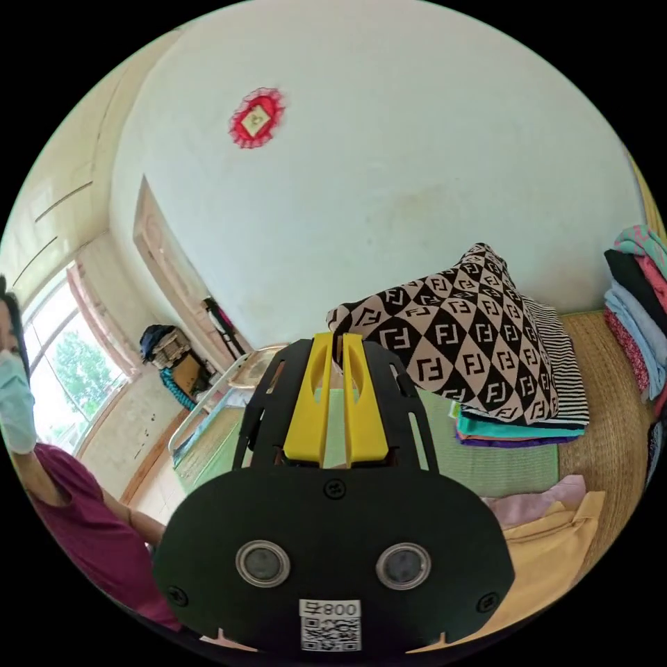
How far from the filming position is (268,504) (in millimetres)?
40

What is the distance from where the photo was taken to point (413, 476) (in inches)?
1.88

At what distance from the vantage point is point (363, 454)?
6.1 cm

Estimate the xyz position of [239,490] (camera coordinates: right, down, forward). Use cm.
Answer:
(-2.8, 4.2, 4.2)

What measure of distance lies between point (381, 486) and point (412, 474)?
1.0cm

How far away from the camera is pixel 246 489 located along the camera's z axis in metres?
0.043

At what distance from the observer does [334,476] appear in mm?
48

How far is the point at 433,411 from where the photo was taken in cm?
55.7

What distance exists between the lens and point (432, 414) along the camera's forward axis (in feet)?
1.802

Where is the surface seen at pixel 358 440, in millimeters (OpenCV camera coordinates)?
(7, 35, 65)

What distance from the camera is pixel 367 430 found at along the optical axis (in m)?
0.068

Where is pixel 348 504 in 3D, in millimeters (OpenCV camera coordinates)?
(3, 43, 42)

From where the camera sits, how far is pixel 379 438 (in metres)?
0.065

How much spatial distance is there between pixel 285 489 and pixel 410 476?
0.036 m
